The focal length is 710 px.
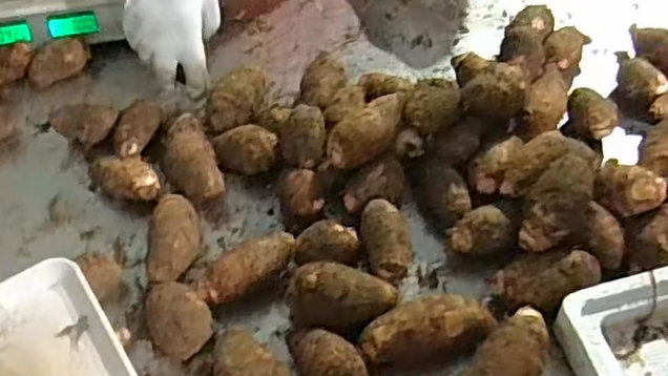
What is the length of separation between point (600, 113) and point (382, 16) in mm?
318

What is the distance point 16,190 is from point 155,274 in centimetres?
21.4

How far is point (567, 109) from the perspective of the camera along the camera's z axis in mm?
783

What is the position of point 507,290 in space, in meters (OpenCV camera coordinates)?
(0.155, 0.091, 0.634)

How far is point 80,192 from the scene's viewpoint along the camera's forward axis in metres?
0.75

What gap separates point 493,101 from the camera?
710mm

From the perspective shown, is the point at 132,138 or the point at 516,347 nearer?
the point at 516,347

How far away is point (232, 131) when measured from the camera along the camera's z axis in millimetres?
747

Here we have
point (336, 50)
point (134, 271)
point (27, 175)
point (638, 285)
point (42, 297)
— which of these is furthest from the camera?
point (336, 50)

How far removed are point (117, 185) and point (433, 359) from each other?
14.05 inches

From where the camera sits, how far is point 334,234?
2.183 ft

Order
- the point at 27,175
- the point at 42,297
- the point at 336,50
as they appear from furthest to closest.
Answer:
the point at 336,50, the point at 27,175, the point at 42,297

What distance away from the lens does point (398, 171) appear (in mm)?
722

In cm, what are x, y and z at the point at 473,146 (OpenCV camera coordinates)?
(13.9, -4.1, 71.0)

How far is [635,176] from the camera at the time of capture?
0.66 meters

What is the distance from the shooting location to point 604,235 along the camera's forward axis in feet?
2.17

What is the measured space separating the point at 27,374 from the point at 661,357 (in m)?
0.51

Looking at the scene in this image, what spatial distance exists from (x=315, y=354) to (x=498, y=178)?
0.26 m

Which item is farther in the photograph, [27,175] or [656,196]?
[27,175]

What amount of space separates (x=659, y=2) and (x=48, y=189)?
0.79 meters

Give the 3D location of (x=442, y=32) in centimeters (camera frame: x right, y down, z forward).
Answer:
(13.9, -20.0, 91.0)

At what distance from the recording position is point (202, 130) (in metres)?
0.75

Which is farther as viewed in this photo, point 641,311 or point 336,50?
point 336,50
